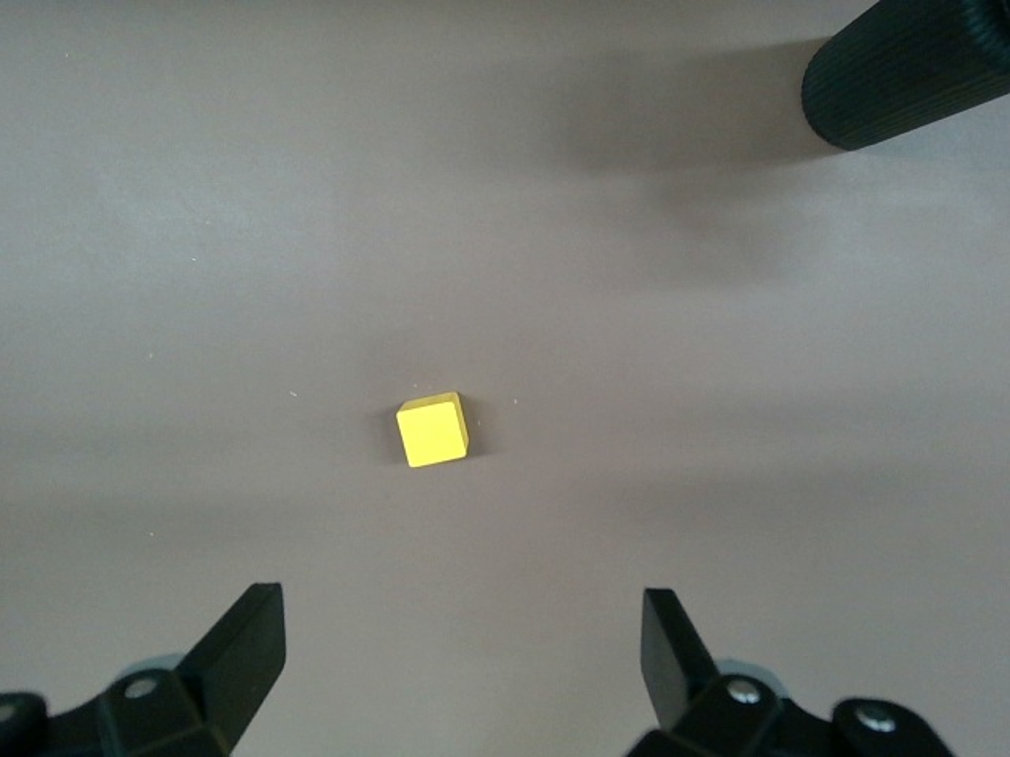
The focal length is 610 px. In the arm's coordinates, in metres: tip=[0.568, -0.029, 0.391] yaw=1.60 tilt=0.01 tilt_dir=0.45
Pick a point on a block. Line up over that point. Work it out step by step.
Block: pixel (433, 432)
Going straight down, the gripper lands at: (490, 392)
Error right in the image ≈ -0.048 m
Error up in the image ≈ -0.026 m
Image right, in the arm's axes = (cos(yaw), sin(yaw)) = (cos(1.60), sin(1.60)) = (-0.029, 1.000)
Image up, in the arm's axes = (-sin(yaw), cos(yaw)) = (-1.000, -0.029)
Move = error right × image right + error up × image up = -0.048 × (-0.029, 1.000) + (-0.026) × (-1.000, -0.029) = (0.027, -0.047) m
New position = tip + move = (0.568, -0.029) + (0.027, -0.047) = (0.595, -0.076) m
Length of the move = √(0.027² + (-0.047)²) = 0.054 m
Lined up before moving (within 0.02 m)? 0.054 ≥ 0.02, so no
